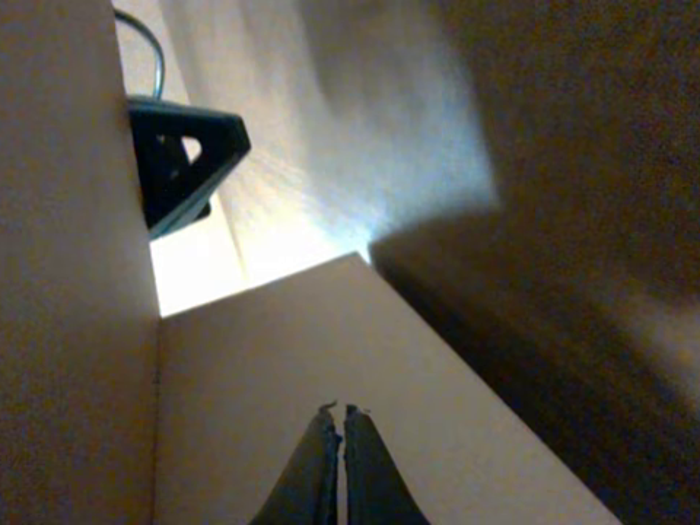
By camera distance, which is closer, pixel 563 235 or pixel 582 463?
pixel 563 235

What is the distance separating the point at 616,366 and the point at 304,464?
0.257 ft

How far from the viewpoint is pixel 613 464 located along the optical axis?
120 millimetres

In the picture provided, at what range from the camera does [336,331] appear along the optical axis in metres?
0.160

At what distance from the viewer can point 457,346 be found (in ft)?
0.597

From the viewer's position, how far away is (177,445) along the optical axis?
0.128 m

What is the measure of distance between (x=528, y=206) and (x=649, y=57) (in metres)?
0.045

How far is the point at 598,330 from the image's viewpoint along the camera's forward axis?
11.0cm

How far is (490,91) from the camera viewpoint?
4.63 inches

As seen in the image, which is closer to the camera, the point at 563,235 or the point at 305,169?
the point at 563,235

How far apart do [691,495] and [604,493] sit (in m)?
0.030

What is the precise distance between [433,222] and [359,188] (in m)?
0.064

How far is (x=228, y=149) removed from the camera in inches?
7.35

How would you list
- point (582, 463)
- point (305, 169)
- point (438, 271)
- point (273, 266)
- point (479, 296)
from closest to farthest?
point (582, 463) < point (479, 296) < point (438, 271) < point (305, 169) < point (273, 266)

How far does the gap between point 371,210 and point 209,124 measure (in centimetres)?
7.8

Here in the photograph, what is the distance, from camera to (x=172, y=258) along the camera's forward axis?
0.964 metres

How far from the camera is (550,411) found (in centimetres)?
13.8

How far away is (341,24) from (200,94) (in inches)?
21.38

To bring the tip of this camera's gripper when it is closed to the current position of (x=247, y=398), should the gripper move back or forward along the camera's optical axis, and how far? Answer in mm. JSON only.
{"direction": "forward", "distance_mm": 44}

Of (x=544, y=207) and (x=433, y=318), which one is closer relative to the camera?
(x=544, y=207)

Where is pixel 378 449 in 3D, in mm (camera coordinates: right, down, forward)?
(5, 30, 76)

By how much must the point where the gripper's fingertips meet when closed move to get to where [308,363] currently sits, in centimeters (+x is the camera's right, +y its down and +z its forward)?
(-1.2, -0.3, 5.4)

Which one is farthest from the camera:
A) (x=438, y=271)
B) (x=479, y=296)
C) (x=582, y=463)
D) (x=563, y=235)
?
(x=438, y=271)

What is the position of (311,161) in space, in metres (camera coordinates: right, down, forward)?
(-0.023, -0.059, 0.276)

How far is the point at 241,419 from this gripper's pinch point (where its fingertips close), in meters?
0.048

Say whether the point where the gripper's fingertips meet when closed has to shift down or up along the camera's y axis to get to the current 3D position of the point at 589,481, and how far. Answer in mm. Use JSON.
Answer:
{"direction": "down", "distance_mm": 27}

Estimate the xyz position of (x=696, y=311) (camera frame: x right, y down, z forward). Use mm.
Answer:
(63, 9, 86)
